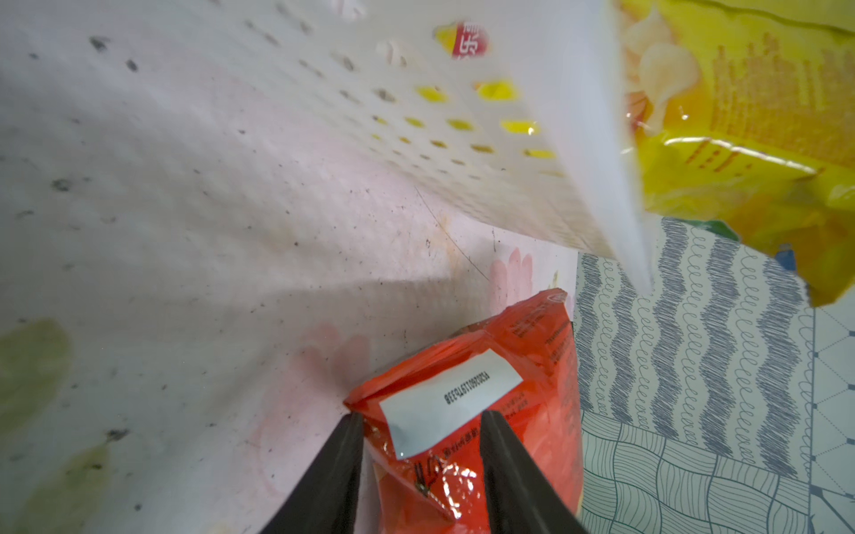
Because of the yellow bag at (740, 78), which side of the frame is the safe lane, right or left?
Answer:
left
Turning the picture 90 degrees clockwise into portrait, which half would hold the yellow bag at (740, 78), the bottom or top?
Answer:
bottom
